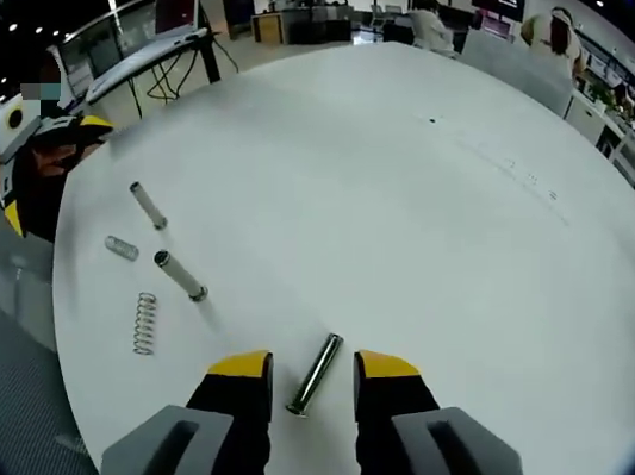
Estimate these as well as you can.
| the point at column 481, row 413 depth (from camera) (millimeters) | 116 |
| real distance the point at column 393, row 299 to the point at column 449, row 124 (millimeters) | 310 |
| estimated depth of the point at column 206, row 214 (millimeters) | 234 |
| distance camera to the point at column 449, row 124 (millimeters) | 328 |
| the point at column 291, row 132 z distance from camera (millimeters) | 315 |
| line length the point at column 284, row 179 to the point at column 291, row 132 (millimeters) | 97 |
